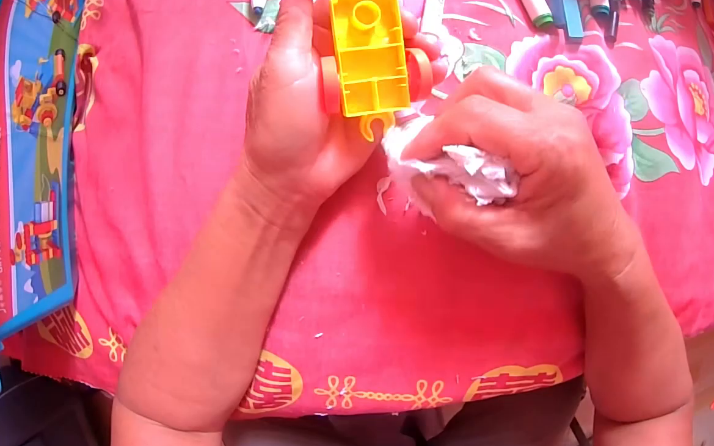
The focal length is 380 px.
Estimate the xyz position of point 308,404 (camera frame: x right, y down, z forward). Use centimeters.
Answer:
(-3.6, 13.1, 24.8)

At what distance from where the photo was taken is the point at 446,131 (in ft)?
0.47

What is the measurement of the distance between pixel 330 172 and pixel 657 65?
254mm

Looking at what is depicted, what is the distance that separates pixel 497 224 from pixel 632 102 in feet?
0.54

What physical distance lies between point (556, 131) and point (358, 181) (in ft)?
0.38

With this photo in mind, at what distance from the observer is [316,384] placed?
9.43 inches

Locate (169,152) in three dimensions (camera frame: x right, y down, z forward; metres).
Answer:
(-0.124, -0.045, 0.222)

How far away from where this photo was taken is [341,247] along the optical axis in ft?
0.72

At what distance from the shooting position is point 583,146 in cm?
12.4

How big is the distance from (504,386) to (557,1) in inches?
10.51

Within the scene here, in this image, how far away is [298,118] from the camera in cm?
15.8

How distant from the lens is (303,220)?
19.9 centimetres

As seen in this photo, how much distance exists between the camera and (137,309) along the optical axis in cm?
23.7

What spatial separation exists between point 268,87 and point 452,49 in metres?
0.12

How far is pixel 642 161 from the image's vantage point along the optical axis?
7.91 inches

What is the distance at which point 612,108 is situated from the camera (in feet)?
0.64

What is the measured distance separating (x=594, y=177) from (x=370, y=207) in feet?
0.41

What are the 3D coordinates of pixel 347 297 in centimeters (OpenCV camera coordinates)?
(-0.6, 4.5, 22.3)
